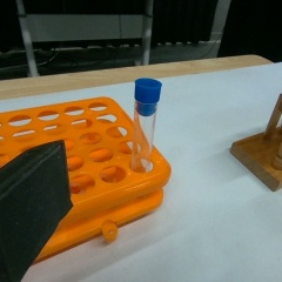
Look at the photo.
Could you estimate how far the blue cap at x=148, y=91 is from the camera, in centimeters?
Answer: 15.0 cm
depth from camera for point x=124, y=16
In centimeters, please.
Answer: 169.0 cm
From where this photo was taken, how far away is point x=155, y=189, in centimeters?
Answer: 19.0 cm
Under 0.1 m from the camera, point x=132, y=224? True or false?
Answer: false
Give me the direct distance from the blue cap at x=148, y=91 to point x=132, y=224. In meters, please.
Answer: 0.113 m
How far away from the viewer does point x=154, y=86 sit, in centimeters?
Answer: 15.1 cm
